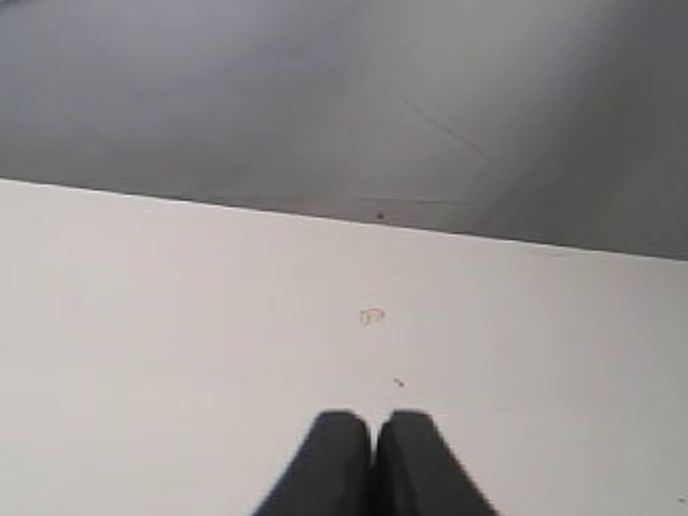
Need depth of the spot at pixel (432,510) from the camera. Answer in inches. Roughly is fine. Format: JSON
Answer: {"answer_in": 4}
At what distance from the camera does the spot at pixel (297,158) appear, in inches? Roughly is fine. Format: JSON
Answer: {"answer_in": 39}
Say how far the spot at pixel (394,448) is from the spot at pixel (398,390). Answer in inches. Roughly is fine. Format: JSON
Answer: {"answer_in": 17}
How far is the spot at pixel (498,421) from where the picture was taken, in inches? Roughly is fine. Format: JSON
Answer: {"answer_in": 20}
Judge whether the spot at pixel (204,19) lies more than 64 in away from the camera. Format: JSON
Answer: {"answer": false}
I'd like the distance from the camera to the spot at pixel (394,448). Answer in inches. Roughly is fine. Format: JSON
Answer: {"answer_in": 4}
Tell me how far it is between the spot at pixel (498,421) and the spot at pixel (204,19). Answer in inches. Roughly is fine. Format: JSON
Answer: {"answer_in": 22}
Distance of the spot at pixel (25,330) from the lens, in inches? Roughly is fine. Format: JSON
Answer: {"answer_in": 21}
